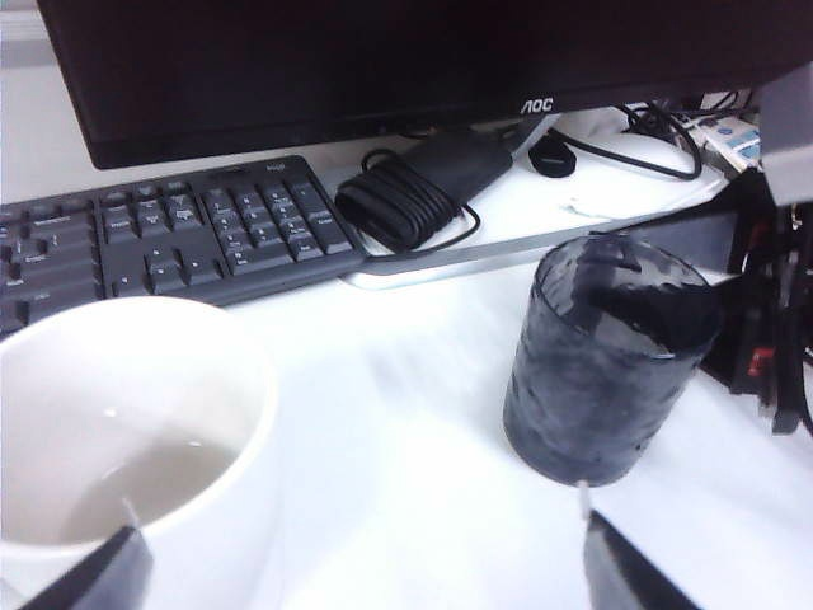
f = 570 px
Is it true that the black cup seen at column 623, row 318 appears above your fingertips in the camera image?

Yes

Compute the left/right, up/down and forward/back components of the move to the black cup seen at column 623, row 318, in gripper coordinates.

9.5 centimetres to the right, 4.4 centimetres down, 14.9 centimetres forward

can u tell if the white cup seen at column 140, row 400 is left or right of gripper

Left

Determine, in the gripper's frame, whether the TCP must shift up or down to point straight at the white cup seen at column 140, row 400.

Down

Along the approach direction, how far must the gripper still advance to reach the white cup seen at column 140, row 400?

~9.6 centimetres

